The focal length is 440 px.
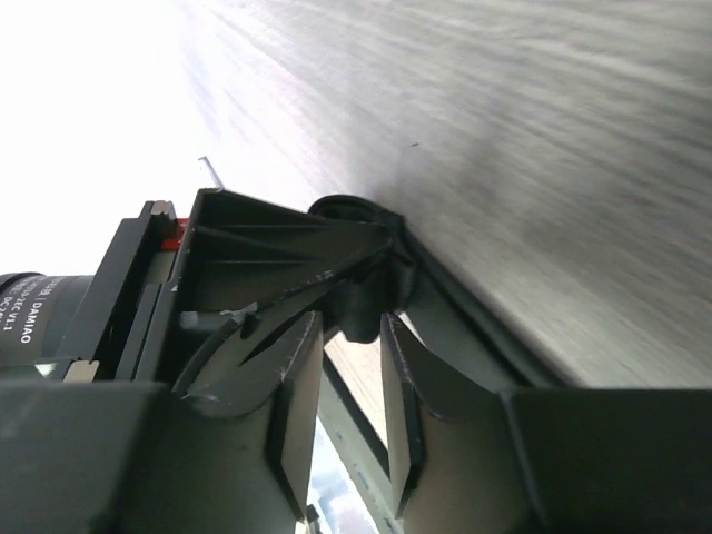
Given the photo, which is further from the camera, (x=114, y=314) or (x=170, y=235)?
(x=170, y=235)

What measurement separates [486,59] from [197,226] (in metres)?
0.110

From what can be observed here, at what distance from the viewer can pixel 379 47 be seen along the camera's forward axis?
164 millimetres

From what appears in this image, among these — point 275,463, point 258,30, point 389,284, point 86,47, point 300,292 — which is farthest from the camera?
point 86,47

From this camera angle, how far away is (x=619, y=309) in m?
0.108

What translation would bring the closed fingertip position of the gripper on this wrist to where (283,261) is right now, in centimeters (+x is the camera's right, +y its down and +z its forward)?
(-2.6, -2.0, 1.9)

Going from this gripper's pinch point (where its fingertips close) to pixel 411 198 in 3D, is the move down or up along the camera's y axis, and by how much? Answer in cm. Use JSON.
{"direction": "up", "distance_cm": 4.6}

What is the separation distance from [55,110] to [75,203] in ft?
0.478

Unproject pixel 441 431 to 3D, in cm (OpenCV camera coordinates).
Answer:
(0.9, 1.7, 4.6)

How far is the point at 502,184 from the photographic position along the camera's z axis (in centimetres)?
13.0

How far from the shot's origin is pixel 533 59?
0.352 ft

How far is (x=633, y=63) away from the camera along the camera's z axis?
0.287 ft

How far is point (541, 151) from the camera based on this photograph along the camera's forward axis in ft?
0.374

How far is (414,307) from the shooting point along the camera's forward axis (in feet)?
0.640

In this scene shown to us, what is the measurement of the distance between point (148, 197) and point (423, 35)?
2.233 feet

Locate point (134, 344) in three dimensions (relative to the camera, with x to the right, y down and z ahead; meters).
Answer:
(-0.062, 0.022, 0.121)

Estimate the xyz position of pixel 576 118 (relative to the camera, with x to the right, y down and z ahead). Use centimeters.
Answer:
(5.2, -3.5, 10.2)

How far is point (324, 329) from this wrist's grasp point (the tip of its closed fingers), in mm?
36

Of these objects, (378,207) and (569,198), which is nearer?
(569,198)

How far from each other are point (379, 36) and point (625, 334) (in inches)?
5.11

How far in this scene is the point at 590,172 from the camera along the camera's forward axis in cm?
10.4

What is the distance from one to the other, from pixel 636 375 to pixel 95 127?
698 millimetres

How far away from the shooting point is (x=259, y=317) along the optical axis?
0.141 metres

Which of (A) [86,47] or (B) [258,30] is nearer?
(B) [258,30]

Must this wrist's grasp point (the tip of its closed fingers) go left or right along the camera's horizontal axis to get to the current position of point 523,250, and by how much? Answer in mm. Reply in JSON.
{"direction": "right", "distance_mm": 53}

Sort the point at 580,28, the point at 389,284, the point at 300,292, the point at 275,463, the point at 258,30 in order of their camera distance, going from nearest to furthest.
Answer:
1. the point at 275,463
2. the point at 580,28
3. the point at 300,292
4. the point at 389,284
5. the point at 258,30

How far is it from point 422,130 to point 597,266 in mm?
78
